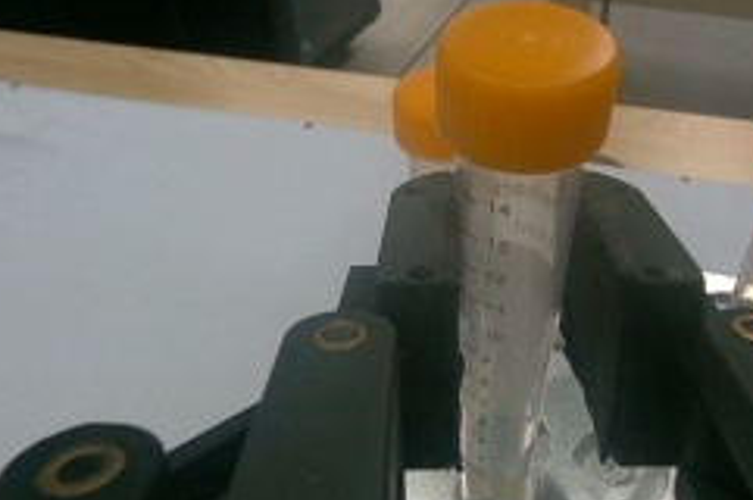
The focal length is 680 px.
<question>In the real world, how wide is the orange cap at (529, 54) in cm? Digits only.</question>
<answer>1.9</answer>
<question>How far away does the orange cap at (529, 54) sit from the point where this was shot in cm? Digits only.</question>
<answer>7.1</answer>
